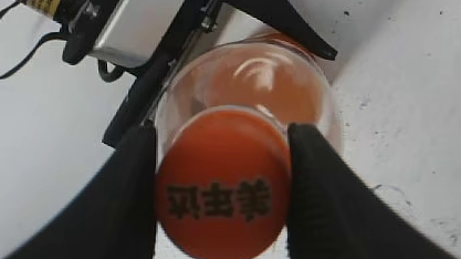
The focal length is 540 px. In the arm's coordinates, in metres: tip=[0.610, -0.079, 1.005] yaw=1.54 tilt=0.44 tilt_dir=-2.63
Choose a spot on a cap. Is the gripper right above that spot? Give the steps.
Cap: pixel (222, 185)
Going straight down, the gripper lands at: (224, 169)
Error right in the picture ≈ 0.004 m
Error up in the picture ≈ 0.001 m
Picture right, in the arm's axes = (cos(yaw), sin(yaw)) = (cos(1.54), sin(1.54)) = (0.031, 1.000)
Picture up, in the arm's axes = (-sin(yaw), cos(yaw)) = (-1.000, 0.031)
Move = error right × picture right + error up × picture up = 0.004 × (0.031, 1.000) + 0.001 × (-1.000, 0.031) = (-0.001, 0.004) m
Goal = tip + move = (0.610, -0.079) + (-0.001, 0.004) = (0.609, -0.075) m
Distance to move = √((-0.001)² + 0.004²) = 0.004 m
Lined up (within 0.02 m)? 0.004 < 0.02, so yes
